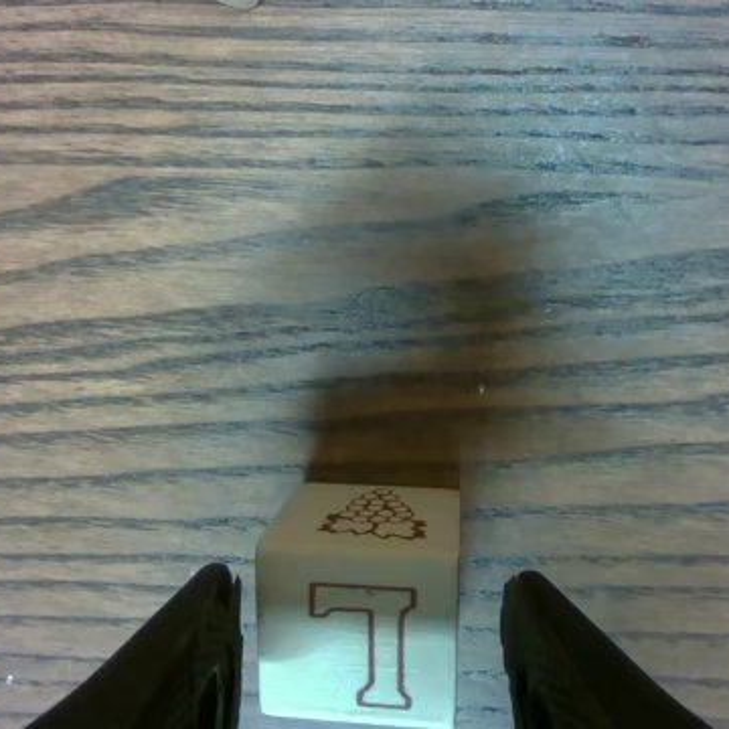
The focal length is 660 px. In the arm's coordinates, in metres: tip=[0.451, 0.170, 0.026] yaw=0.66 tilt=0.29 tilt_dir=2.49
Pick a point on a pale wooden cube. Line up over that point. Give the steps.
Pale wooden cube: at (357, 553)
Where the gripper would land: (388, 595)
Offset right in the picture: about -0.005 m
Offset up in the picture: about 0.006 m
Picture right, in the arm's axes = (cos(yaw), sin(yaw)) = (cos(0.66), sin(0.66)) = (0.790, 0.613)
Picture up, in the arm's axes = (-sin(yaw), cos(yaw)) = (-0.613, 0.790)
Move = offset right * picture right + offset up * picture up = -0.005 * (0.790, 0.613) + 0.006 * (-0.613, 0.790) = (-0.008, 0.002) m
Goal = tip + move = (0.451, 0.170) + (-0.008, 0.002) = (0.443, 0.172) m
Distance to move = sqrt((-0.008)^2 + 0.002^2) = 0.008 m
Already lined up (within 0.02 m)? 0.008 < 0.02, so yes
